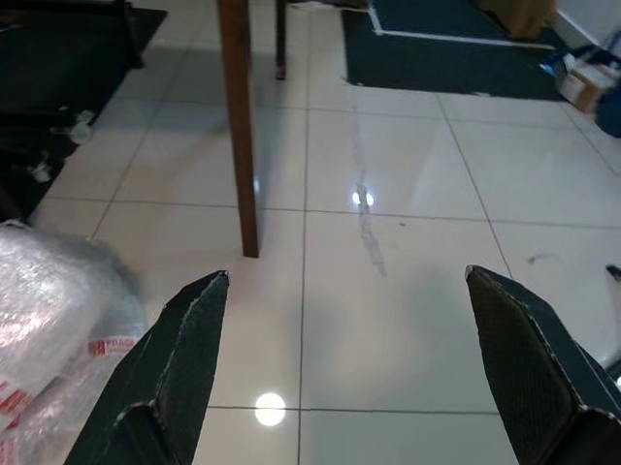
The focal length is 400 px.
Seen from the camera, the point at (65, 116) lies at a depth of 1.078 meters.
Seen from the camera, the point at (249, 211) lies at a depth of 0.829 meters.
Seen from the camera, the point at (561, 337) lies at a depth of 0.075 meters.
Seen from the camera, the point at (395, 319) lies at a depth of 0.863 meters.
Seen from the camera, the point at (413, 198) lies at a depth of 1.112 meters.
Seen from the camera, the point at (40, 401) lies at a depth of 0.621 meters.
